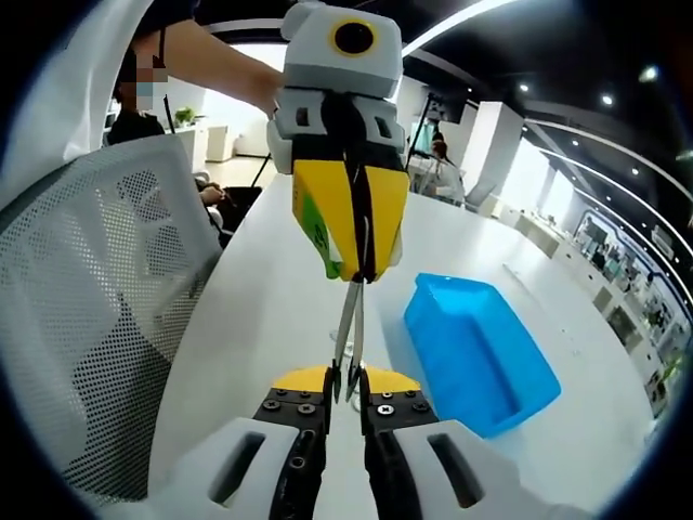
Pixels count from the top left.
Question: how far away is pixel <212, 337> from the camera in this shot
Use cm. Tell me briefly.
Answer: The z-distance from the camera to pixel <212, 337> is 16.0 centimetres.

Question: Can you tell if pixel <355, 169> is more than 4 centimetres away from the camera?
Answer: Yes.

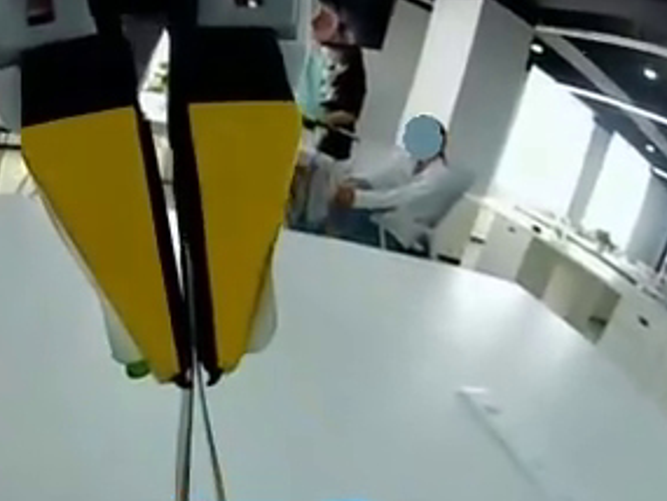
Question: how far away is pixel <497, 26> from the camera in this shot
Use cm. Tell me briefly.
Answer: The z-distance from the camera to pixel <497, 26> is 397.8 centimetres.

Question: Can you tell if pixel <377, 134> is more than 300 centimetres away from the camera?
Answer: Yes.

